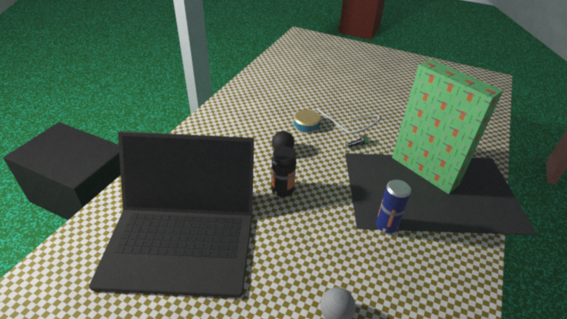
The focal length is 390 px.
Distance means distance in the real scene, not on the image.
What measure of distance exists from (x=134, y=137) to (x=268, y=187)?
1.162 feet

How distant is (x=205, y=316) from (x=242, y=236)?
19.2cm

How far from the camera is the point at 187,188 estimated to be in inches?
36.21

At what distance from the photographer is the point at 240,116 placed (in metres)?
1.261

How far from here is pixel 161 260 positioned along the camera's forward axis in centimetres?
83.4

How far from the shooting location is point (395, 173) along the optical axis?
1.076m

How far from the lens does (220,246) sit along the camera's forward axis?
0.866 m

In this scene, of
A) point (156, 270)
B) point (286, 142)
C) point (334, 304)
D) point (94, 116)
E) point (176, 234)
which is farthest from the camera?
point (94, 116)

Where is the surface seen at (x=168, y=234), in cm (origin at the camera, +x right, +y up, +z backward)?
(-26.2, -17.1, -88.4)

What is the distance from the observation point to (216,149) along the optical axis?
0.894 m

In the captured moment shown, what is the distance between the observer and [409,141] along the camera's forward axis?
104.9cm

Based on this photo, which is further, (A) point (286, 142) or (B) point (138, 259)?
(A) point (286, 142)

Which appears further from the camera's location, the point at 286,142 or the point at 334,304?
the point at 286,142

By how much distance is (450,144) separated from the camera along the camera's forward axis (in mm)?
954

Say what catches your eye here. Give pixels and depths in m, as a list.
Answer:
- can (392,206): 0.854 m
- ball (282,139): 1.081 m

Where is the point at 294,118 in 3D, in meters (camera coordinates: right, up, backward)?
(0.034, 0.128, -1.206)

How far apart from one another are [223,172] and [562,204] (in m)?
2.160

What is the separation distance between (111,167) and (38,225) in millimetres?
502
